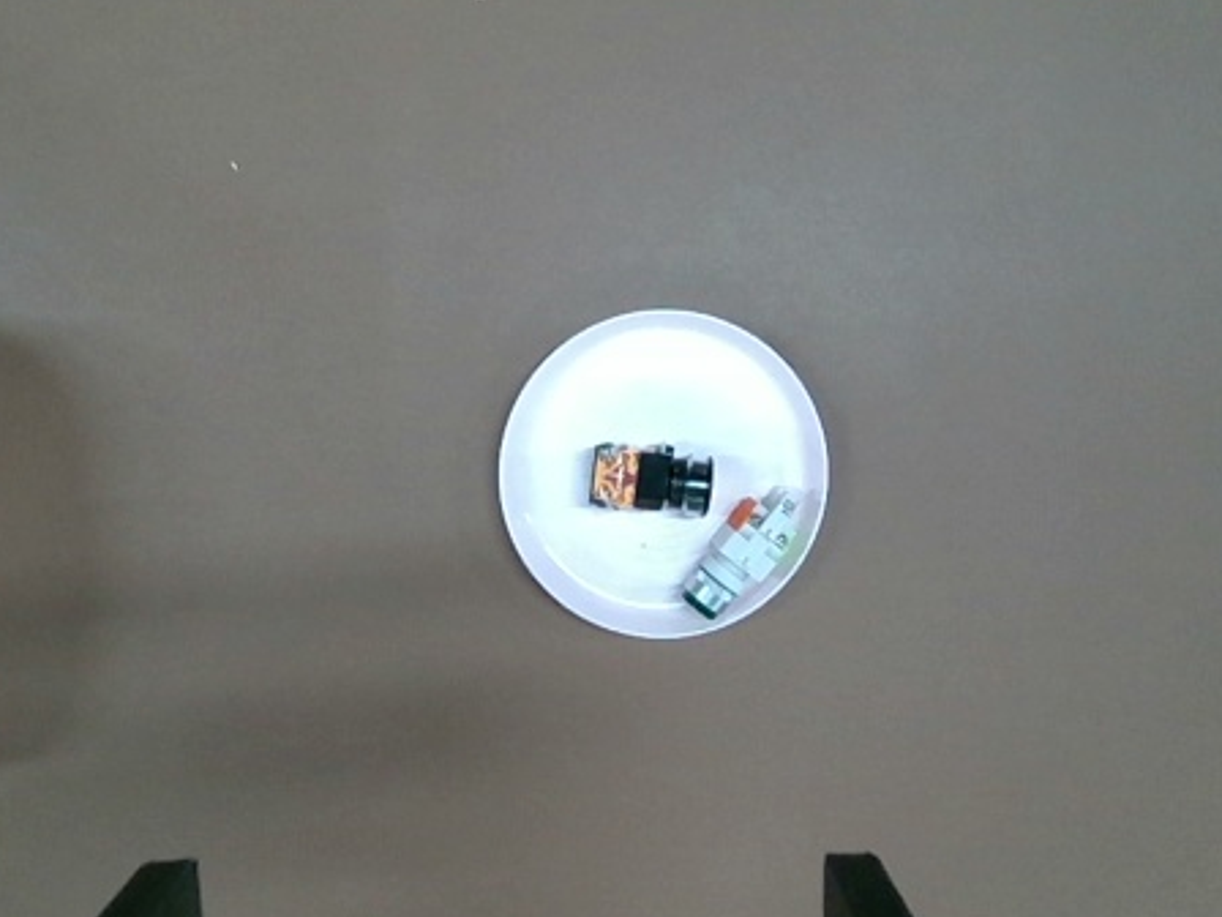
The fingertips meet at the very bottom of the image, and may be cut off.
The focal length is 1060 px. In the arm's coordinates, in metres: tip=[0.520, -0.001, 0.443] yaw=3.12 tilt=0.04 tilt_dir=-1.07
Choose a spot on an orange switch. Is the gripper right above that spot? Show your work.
Orange switch: at (653, 478)
Going straight down, the gripper lands at: (572, 535)
Error right in the picture ≈ 0.045 m
Error up in the picture ≈ 0.034 m
Picture right, in the arm's axes = (cos(yaw), sin(yaw)) = (cos(3.12), sin(3.12)) = (-1.000, 0.022)
Picture up, in the arm's axes = (-sin(yaw), cos(yaw)) = (-0.022, -1.000)
Move = error right · picture right + error up · picture up = 0.045 · (-1.000, 0.022) + 0.034 · (-0.022, -1.000) = (-0.046, -0.033) m
Target = tip + move = (0.520, -0.001) + (-0.046, -0.033) = (0.474, -0.034) m
Distance to move = √((-0.046)² + (-0.033)²) = 0.057 m
Lined up (within 0.02 m)? 0.057 ≥ 0.02, so no
